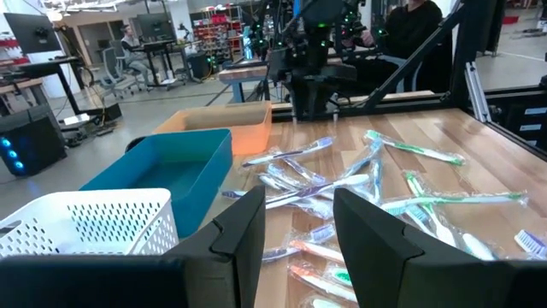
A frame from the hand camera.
how much further does the gripper need to advance to be level with the white basket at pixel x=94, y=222
Round it. Answer: 22 cm
how far is the white basket off the gripper centerline, left or right? Round it. Answer: left 26 cm
